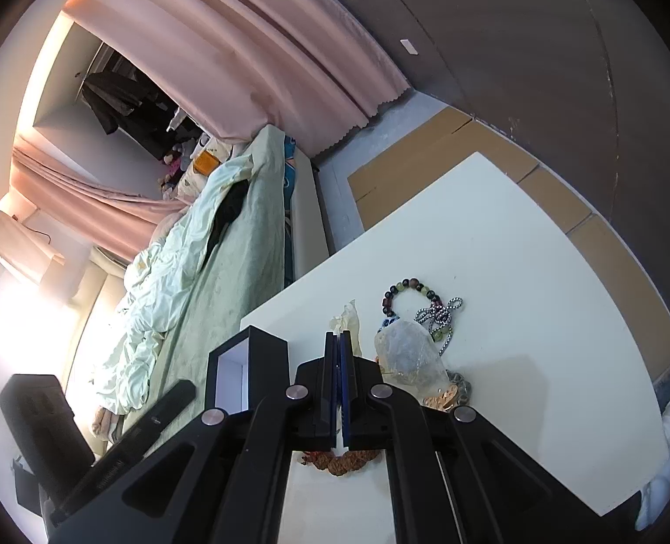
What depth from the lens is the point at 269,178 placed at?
0.940m

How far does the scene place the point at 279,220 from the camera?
0.812 metres

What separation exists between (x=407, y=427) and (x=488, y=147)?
1075 mm

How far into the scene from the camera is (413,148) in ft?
3.691

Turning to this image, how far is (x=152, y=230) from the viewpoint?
72.01 inches

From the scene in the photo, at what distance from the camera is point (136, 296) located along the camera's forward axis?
1.248m

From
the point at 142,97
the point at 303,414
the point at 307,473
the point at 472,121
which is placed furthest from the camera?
the point at 142,97

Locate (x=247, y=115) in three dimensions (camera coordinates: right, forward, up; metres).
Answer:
(-0.516, 1.334, 0.927)

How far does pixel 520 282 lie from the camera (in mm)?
179

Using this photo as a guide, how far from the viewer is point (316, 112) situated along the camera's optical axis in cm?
140.2

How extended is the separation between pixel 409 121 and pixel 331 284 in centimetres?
132.0

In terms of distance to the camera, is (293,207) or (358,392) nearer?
(358,392)

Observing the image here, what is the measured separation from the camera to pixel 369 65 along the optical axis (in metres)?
1.190

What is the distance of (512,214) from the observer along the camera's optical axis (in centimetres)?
20.7

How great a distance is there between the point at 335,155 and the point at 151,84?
75.35 inches

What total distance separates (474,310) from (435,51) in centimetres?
107.0

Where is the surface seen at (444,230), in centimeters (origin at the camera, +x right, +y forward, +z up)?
(11.3, 25.8, 4.3)

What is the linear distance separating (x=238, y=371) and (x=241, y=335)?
8.8cm

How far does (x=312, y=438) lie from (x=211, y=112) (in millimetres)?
1635

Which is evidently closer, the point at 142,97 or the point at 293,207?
the point at 293,207

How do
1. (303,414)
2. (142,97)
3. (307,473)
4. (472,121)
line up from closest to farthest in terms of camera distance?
1. (303,414)
2. (307,473)
3. (472,121)
4. (142,97)

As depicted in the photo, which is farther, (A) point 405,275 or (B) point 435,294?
(A) point 405,275

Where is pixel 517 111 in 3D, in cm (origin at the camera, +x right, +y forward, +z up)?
(56.4, 57.6, 49.6)
